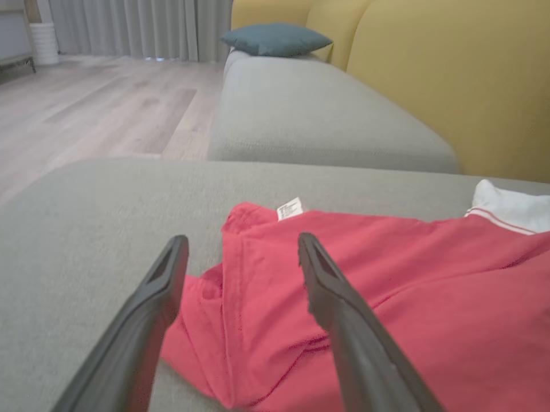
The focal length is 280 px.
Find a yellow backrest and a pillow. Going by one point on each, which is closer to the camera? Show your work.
Yellow backrest: at (477, 86), depth ≈ 61.3 cm
Pillow: at (275, 38), depth ≈ 145.2 cm
Depths: 61.3 < 145.2
Answer: yellow backrest
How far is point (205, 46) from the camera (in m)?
3.28
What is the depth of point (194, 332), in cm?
17.8
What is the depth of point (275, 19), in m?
2.34
